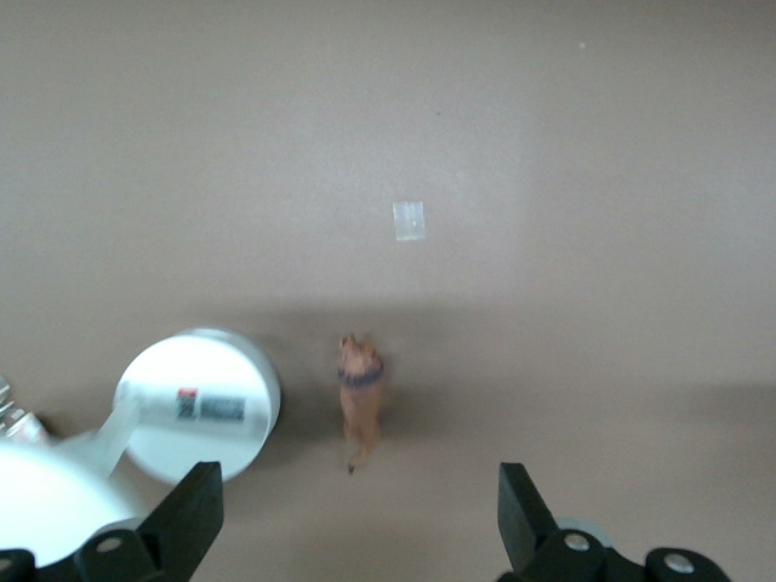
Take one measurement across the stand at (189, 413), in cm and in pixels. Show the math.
Physical span ≈ 12.8 cm
Endpoints: (142, 468), (252, 342)
Span in pixels = sqrt((252 - 142)^2 + (468 - 342)^2) = 167 px
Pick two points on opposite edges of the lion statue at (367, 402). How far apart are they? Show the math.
Physical span ≈ 3.2 cm
Endpoints: (341, 404), (382, 402)
Span in pixels = sqrt((382 - 341)^2 + (404 - 402)^2) = 41 px
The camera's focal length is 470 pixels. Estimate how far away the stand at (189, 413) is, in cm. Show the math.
Depth = focal length * physical span / span in pixels = 470 * 12.8 / 167 = 36.0 cm
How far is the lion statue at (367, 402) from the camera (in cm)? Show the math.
Depth = focal length * physical span / span in pixels = 470 * 3.2 / 41 = 36.7 cm
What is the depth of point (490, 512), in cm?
41.1
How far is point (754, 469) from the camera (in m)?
0.416
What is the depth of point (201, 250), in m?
0.376
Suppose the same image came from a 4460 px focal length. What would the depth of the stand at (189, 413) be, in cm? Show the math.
Depth = focal length * physical span / span in pixels = 4460 * 12.8 / 167 = 341.8 cm
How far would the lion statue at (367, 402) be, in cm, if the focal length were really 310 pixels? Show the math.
Depth = focal length * physical span / span in pixels = 310 * 3.2 / 41 = 24.2 cm
